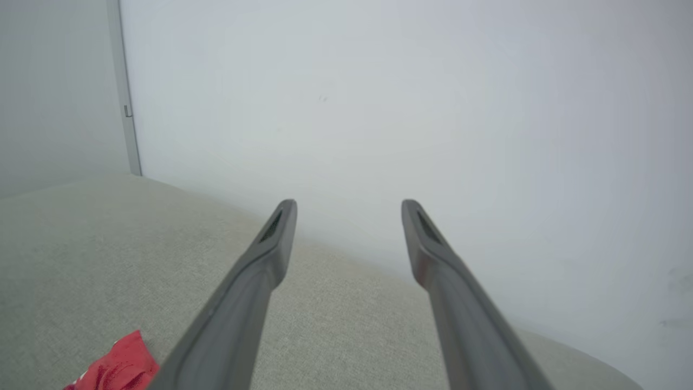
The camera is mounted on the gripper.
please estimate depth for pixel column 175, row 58 0.699 metres
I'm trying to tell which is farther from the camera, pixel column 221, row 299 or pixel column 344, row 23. Pixel column 344, row 23
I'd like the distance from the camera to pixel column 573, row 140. 0.424 metres
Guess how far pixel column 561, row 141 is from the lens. 0.430 metres
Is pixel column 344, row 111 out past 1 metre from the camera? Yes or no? No
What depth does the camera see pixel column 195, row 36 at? 0.651 metres
